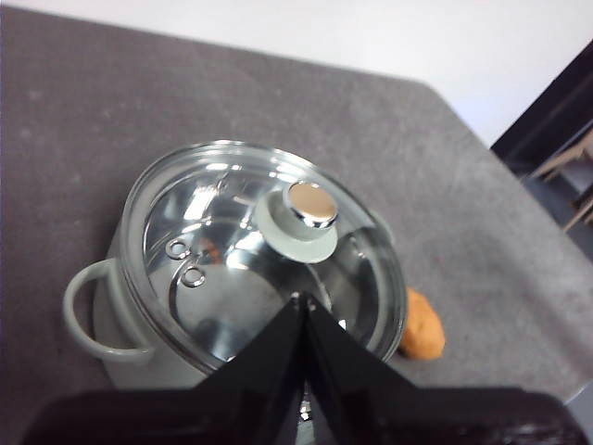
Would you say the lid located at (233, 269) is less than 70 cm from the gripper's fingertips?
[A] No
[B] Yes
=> B
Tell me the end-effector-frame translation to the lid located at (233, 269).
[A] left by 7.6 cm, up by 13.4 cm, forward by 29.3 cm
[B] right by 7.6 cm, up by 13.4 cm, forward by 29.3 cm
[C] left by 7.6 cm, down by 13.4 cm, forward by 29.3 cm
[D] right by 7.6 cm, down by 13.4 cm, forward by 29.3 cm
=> C
